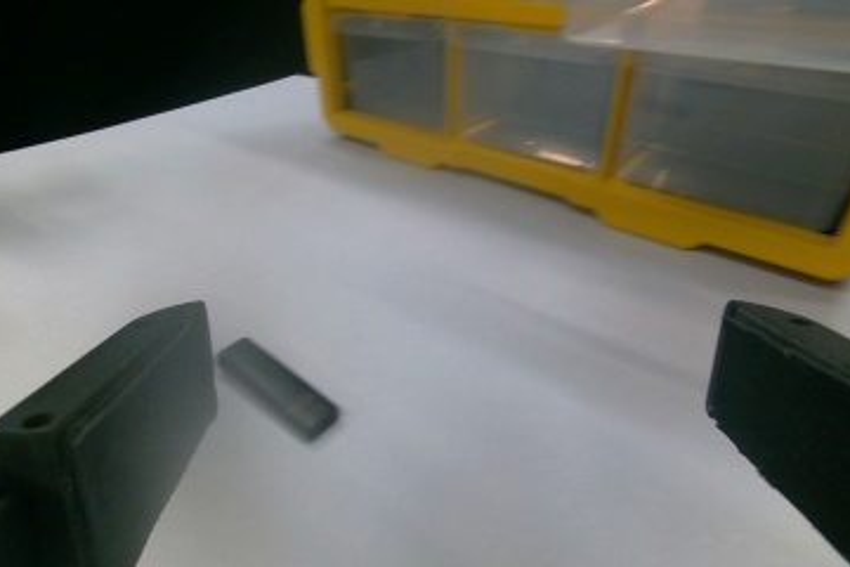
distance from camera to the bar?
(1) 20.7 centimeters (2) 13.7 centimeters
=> (1) 20.7 centimeters
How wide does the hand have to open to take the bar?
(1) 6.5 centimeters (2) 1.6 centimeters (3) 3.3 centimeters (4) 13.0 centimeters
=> (2) 1.6 centimeters
